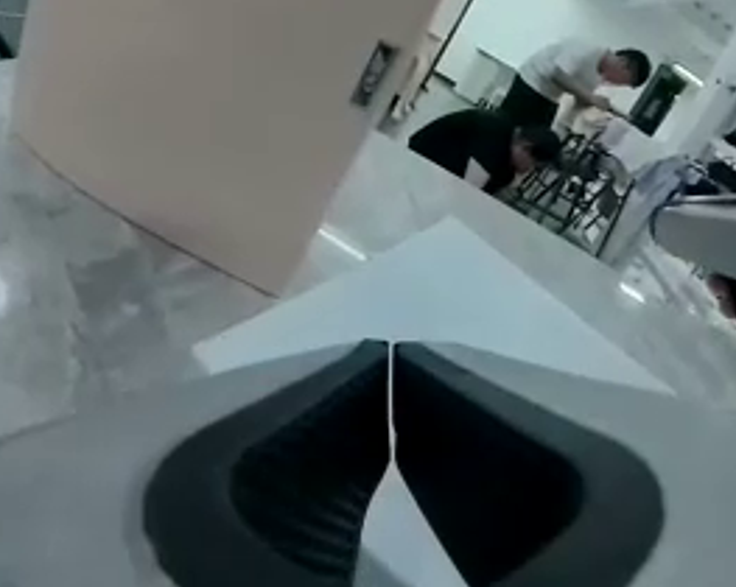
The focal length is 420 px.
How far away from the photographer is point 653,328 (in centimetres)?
54.7

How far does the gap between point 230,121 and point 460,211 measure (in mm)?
372

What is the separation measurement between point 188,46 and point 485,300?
0.24 m

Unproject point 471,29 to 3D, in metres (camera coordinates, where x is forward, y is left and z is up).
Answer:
(4.727, -1.405, 3.426)

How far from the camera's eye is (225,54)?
18.4 cm

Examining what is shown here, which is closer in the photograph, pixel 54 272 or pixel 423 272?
pixel 54 272

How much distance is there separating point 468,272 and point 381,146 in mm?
315

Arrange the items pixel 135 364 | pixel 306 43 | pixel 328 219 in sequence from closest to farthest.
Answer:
pixel 306 43 < pixel 135 364 < pixel 328 219

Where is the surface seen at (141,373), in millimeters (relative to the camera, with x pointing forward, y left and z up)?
(206, 109, -44)

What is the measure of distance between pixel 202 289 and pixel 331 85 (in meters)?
0.15

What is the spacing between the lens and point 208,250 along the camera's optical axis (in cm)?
26.4

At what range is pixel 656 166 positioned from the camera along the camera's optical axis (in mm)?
1558

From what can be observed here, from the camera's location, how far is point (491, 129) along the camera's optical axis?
1777 millimetres

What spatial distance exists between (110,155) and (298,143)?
0.12 meters

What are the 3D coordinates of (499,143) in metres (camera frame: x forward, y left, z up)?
(1.781, -0.604, 0.652)

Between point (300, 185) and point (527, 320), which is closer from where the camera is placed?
point (300, 185)

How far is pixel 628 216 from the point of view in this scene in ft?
8.02

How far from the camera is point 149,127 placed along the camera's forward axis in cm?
21.6

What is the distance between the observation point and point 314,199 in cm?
23.2

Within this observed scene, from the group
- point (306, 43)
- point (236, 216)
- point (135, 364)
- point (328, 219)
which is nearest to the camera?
point (306, 43)

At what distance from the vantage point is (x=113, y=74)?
19.9 cm

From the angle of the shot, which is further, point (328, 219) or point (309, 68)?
point (328, 219)

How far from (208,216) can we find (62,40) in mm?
142
